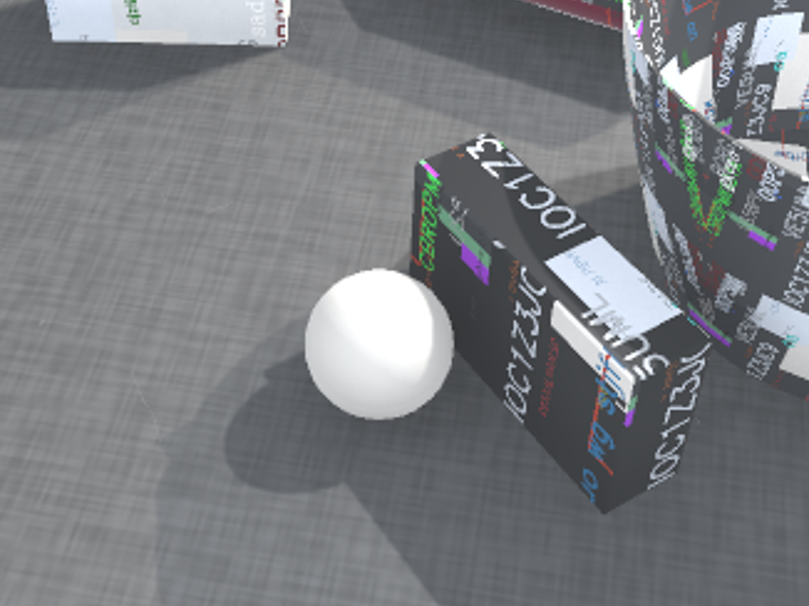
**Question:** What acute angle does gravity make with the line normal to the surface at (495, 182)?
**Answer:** About 0°

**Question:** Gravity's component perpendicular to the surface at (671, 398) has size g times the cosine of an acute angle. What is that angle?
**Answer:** About 90°

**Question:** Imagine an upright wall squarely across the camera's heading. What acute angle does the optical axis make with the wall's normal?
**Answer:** About 47°

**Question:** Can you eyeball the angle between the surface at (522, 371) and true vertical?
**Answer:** About 0°

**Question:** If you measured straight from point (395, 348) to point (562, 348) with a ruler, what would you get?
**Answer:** About 1.7 inches

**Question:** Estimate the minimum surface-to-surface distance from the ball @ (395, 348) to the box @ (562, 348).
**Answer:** About 0.3 inches

